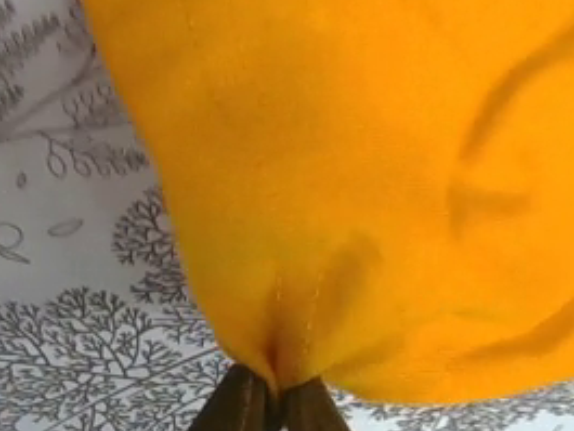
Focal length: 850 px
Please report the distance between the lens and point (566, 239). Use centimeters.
16.3
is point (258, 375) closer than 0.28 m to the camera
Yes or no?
Yes.
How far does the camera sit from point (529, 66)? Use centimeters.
14.2
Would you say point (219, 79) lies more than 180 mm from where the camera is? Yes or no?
No.
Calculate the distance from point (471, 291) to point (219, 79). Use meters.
0.065
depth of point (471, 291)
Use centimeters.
16.4
